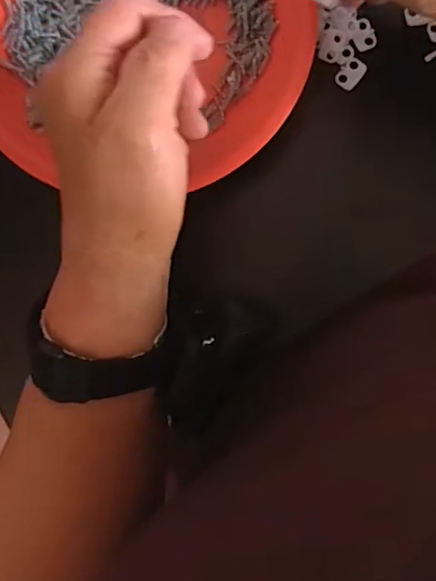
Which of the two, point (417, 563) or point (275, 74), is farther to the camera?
point (275, 74)

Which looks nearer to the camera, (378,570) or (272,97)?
(378,570)

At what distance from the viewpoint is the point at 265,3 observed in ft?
0.985

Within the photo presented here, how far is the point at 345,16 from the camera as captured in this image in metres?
0.300

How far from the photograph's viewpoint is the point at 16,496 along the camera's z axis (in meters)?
0.283

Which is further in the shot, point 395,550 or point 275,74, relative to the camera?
point 275,74

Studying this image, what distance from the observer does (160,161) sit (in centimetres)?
20.5

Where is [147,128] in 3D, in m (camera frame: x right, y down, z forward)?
(-0.025, -0.059, 0.199)

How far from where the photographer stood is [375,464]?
0.908 ft

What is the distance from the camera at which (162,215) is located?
0.219 metres

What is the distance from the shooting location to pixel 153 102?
20.1 cm

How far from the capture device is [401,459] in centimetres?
27.7

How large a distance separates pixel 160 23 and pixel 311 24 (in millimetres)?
99

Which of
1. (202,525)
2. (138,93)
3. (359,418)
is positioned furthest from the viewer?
(359,418)

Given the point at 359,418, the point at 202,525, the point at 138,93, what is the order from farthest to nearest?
the point at 359,418, the point at 202,525, the point at 138,93

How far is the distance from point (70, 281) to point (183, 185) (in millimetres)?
63

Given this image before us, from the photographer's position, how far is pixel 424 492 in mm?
271

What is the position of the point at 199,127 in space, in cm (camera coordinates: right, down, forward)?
(-0.9, -7.9, 26.5)

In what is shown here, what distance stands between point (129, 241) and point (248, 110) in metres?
0.126

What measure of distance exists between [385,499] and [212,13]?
28.2cm

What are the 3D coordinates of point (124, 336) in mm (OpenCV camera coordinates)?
(-38, 18, 238)

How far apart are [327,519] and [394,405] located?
0.064 m

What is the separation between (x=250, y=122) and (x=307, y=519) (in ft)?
0.668
